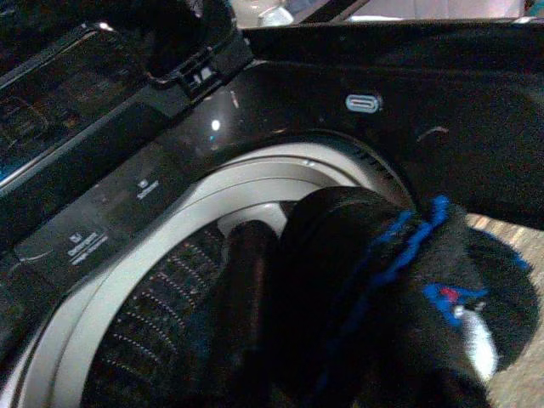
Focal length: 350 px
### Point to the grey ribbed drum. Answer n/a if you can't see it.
(161, 289)

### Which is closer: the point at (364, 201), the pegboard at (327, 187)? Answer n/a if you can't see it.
n/a

